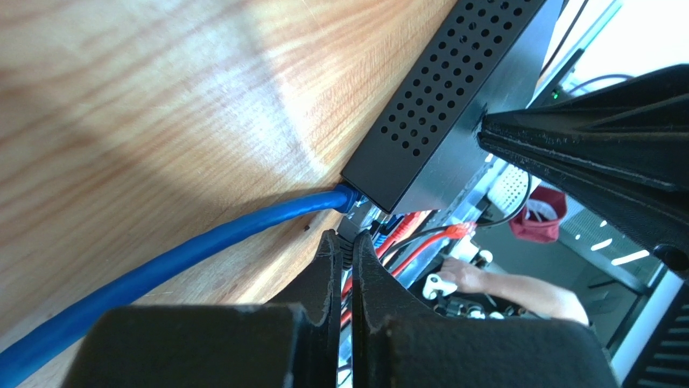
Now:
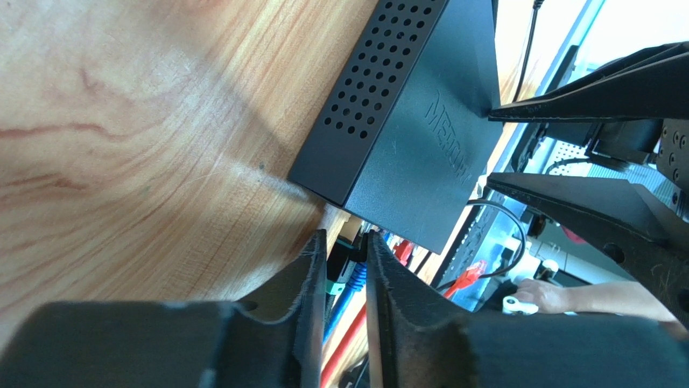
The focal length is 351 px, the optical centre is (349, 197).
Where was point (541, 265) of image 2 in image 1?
[479, 253]
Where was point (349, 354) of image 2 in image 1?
hidden
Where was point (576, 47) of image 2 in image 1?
[581, 51]
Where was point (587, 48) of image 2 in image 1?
[584, 59]
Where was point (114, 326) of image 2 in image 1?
on the gripper
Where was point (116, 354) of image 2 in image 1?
on the gripper
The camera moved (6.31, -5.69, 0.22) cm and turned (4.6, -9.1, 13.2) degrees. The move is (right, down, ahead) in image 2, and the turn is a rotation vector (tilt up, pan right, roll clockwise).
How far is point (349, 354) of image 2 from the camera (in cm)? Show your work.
Same point in image 1: hidden, so can't triangulate
Estimated depth ≈ 25.3 cm
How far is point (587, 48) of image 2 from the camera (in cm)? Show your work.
Same point in image 1: (584, 59)
Lens distortion: small
Without the rotation = (584, 59) rotated by (-4.6, 9.1, -13.2) degrees = (623, 16)
Disparity in x = 623 − 587 = 36 px
Pixels from centre = 623 − 349 = 274 px
Depth = (focal length × move right − pixels from centre × move ahead) / disparity = (351 × 6.31 − 274 × 0.22) / 36 = (2214.81 − 60.28) / 36 = 2154.53 / 36 = 59.8 cm
